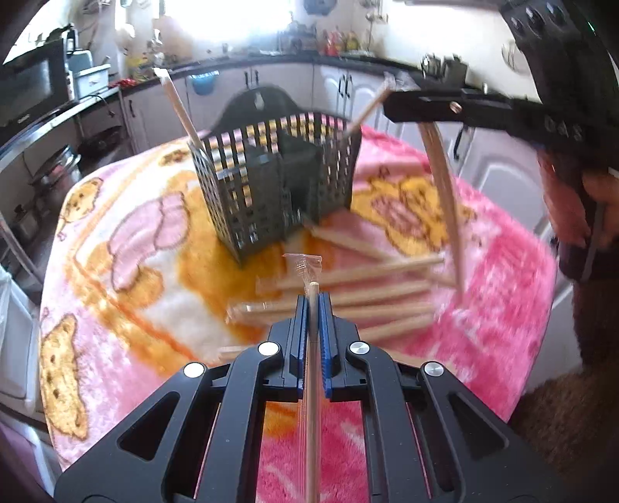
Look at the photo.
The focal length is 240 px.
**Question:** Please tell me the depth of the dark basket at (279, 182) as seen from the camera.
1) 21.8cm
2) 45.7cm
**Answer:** 1

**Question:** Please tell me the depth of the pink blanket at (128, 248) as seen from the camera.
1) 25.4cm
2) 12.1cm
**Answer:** 1

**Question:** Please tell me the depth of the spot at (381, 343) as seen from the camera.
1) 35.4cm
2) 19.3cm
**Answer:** 2

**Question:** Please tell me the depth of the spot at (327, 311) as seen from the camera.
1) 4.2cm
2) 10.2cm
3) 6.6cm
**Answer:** 2

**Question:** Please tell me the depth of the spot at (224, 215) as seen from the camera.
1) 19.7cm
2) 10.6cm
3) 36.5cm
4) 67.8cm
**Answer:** 1

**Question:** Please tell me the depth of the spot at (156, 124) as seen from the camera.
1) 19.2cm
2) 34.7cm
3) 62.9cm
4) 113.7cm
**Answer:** 4

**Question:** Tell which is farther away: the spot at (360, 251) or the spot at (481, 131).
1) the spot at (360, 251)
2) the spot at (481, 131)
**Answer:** 2

